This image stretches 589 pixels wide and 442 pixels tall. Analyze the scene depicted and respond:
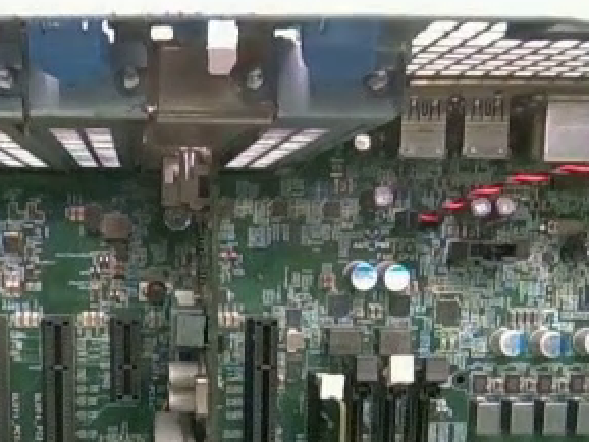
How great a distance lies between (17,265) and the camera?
0.233 meters

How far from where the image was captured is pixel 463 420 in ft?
0.842

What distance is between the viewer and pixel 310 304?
0.816 feet

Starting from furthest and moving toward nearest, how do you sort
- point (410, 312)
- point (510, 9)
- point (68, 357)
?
1. point (410, 312)
2. point (68, 357)
3. point (510, 9)

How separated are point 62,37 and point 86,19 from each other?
0.026m

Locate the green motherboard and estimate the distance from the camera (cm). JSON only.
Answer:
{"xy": [56, 247], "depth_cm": 23.5}

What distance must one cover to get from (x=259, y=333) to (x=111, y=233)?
5.3cm

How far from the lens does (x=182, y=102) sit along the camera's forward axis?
13.6cm

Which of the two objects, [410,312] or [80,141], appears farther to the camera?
[410,312]

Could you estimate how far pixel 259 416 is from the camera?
0.776ft

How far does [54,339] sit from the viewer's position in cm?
22.7

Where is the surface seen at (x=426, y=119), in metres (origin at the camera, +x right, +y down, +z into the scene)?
(0.036, -0.028, 0.239)

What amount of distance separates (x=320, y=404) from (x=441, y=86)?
0.094 meters

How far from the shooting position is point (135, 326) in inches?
9.14

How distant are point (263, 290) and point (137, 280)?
0.126 ft

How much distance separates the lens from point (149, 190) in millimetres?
241

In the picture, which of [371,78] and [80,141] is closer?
[371,78]

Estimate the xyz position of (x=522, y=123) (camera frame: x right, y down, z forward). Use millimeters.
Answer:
(62, -26, 243)
